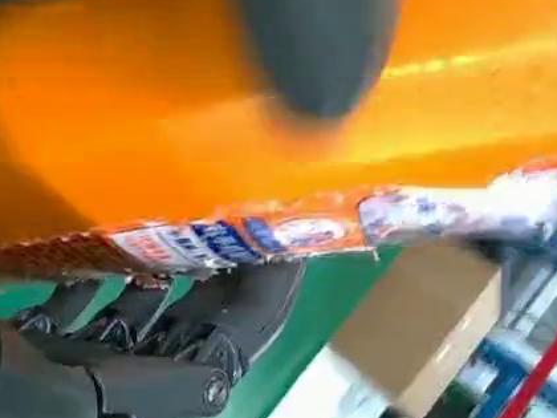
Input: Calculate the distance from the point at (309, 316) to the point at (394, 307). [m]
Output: About 0.133m, straight-line.
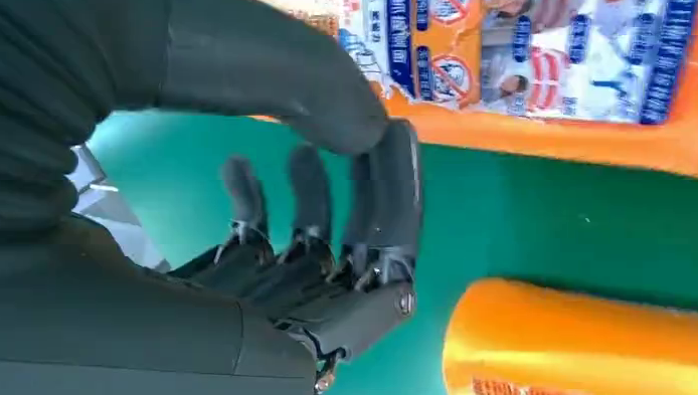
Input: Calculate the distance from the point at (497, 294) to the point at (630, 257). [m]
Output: About 0.066m, straight-line.
